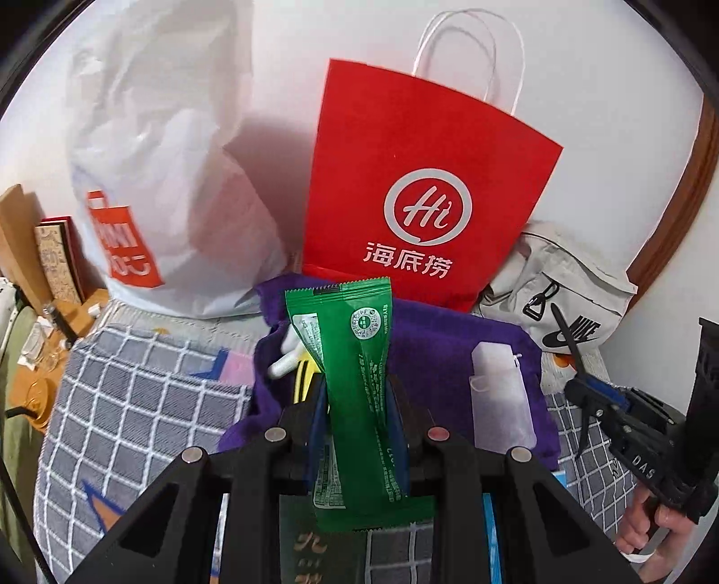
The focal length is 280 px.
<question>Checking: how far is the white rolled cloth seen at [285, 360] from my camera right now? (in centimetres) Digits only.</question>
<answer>25.0</answer>
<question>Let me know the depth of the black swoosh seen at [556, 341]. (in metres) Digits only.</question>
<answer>0.349</answer>
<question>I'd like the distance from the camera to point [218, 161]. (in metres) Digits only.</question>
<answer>0.162</answer>
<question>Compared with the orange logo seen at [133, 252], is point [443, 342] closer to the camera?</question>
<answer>no</answer>
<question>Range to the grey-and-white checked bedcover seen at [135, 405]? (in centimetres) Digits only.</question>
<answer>20.5</answer>
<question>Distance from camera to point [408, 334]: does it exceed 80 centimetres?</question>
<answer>no</answer>
